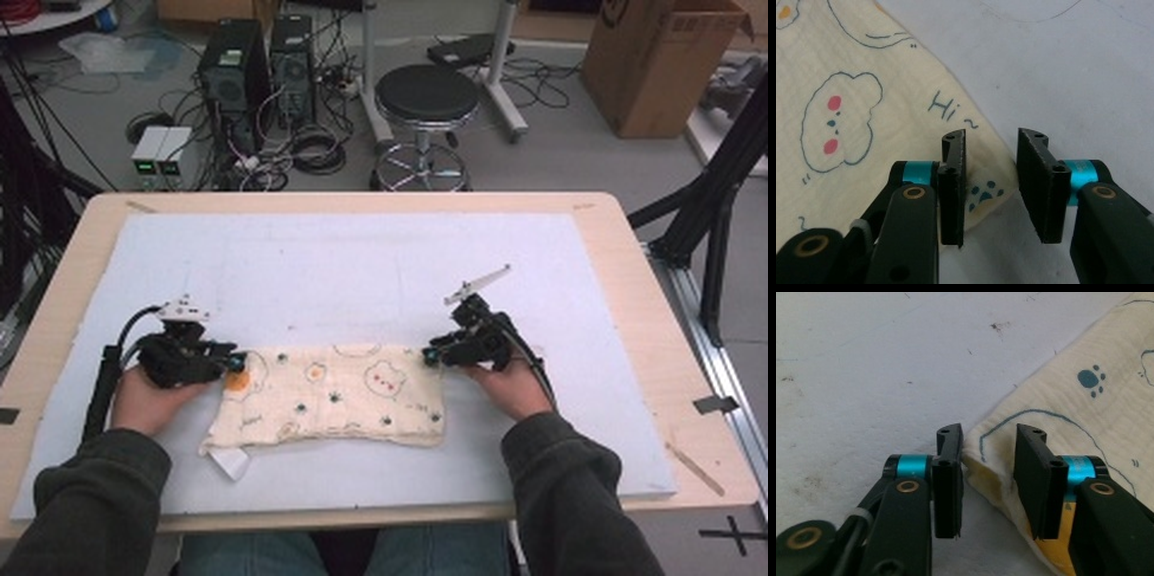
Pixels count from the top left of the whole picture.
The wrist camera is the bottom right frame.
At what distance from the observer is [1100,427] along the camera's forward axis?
0.390 feet

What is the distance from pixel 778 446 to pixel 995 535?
0.097m

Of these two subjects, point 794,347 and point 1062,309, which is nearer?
point 794,347

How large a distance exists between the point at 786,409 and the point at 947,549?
0.093 m

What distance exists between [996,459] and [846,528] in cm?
5.5

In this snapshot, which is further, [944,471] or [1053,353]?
[1053,353]

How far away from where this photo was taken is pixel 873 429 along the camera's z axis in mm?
115

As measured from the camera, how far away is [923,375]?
0.132 m

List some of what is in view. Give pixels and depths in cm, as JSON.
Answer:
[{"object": "cloth", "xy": [1114, 399], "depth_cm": 13.2}]

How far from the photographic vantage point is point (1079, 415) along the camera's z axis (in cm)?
11.8

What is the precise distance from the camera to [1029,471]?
82 millimetres

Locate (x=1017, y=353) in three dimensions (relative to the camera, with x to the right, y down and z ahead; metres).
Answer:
(0.030, -0.047, 0.147)

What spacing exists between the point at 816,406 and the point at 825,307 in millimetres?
66

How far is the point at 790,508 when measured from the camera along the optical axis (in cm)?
9.6

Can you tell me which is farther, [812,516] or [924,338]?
[924,338]

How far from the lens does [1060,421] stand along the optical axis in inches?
4.43

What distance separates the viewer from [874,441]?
0.368 feet

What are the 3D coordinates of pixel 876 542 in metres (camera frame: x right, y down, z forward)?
(-0.018, 0.022, 0.052)
